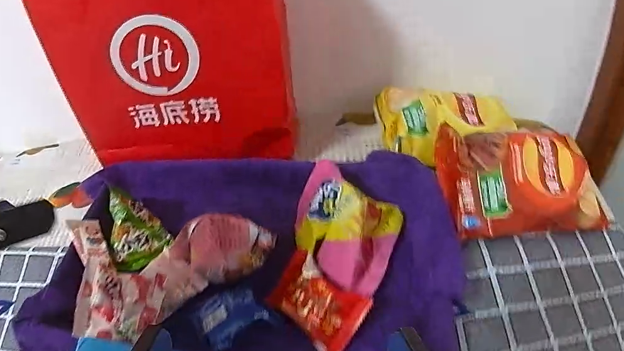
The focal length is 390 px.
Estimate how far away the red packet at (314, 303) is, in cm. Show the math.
Actual size ≈ 7.0 cm
Edge pixels: (280, 279), (354, 333)
Size in pixels = √((354 − 280)² + (333 − 279)²) = 92 px
Depth = focal length × actual size ÷ size in pixels = 390 × 7.0 ÷ 92 = 29.7 cm
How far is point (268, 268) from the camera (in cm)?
33.3
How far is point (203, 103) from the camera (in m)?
0.34
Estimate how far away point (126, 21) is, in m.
0.27
